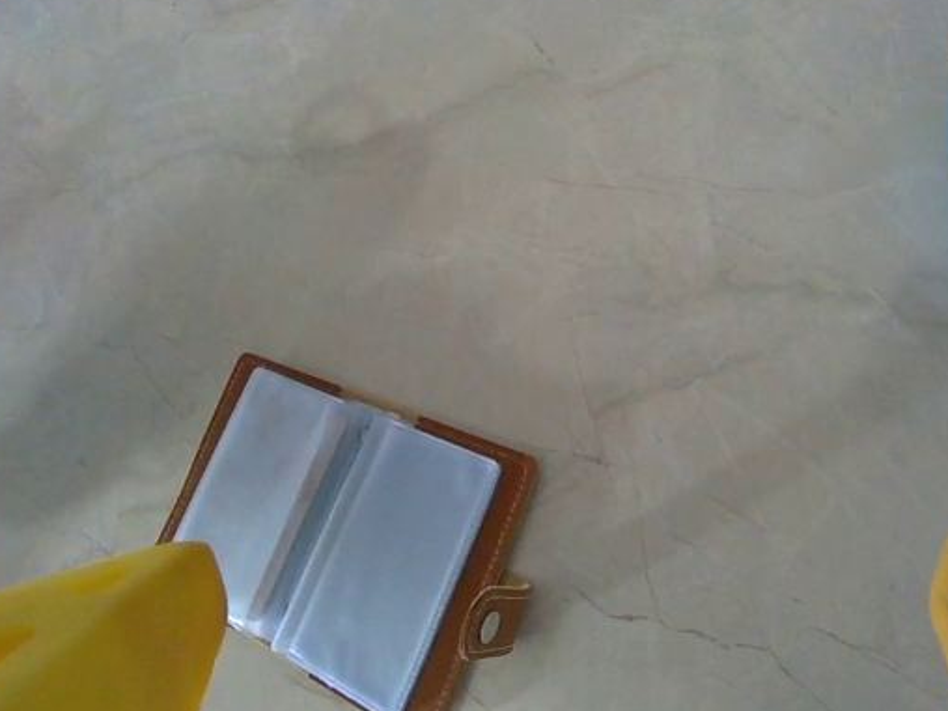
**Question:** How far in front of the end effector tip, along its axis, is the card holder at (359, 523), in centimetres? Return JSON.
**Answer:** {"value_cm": 14.7}

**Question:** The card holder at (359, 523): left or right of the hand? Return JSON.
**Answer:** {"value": "left"}

